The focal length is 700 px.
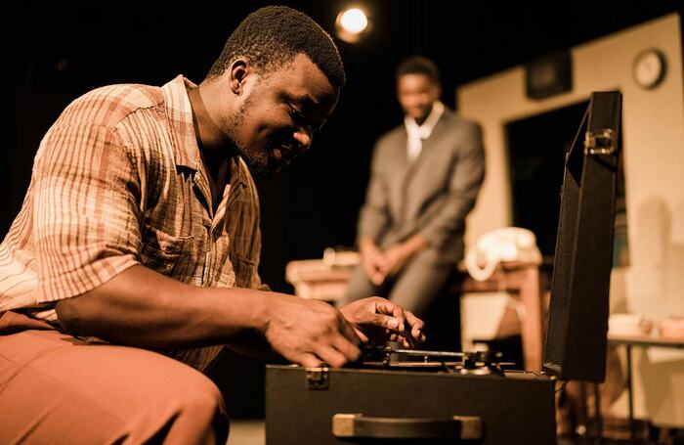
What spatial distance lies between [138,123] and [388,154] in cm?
303

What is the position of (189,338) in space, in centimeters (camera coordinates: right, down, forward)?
(-27, 21, 125)

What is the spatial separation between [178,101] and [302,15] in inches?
15.5

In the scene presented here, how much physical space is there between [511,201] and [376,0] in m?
1.99

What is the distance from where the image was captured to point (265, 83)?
1694mm

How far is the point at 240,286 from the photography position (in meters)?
1.91

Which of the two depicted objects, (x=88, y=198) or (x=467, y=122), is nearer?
(x=88, y=198)

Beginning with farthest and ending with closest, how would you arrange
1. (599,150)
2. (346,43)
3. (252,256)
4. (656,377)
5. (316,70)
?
1. (346,43)
2. (656,377)
3. (252,256)
4. (316,70)
5. (599,150)

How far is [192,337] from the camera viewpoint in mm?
1247

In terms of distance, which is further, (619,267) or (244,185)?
(619,267)

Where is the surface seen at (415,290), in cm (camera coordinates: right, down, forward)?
(40, 37, 382)

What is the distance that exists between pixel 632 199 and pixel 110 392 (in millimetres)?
4504

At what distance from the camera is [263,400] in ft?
16.3

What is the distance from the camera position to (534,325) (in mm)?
3912

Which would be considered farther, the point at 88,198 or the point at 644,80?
the point at 644,80

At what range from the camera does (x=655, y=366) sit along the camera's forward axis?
4672 mm

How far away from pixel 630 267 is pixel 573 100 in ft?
4.63

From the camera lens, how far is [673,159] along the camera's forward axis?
4.71 m

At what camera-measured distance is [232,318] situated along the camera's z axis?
4.05 ft

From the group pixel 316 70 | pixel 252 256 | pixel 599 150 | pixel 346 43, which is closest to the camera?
pixel 599 150

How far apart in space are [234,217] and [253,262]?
18 centimetres

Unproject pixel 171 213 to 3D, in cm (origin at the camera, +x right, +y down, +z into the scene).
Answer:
(-38, -2, 154)

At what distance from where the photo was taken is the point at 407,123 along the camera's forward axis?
14.4 feet
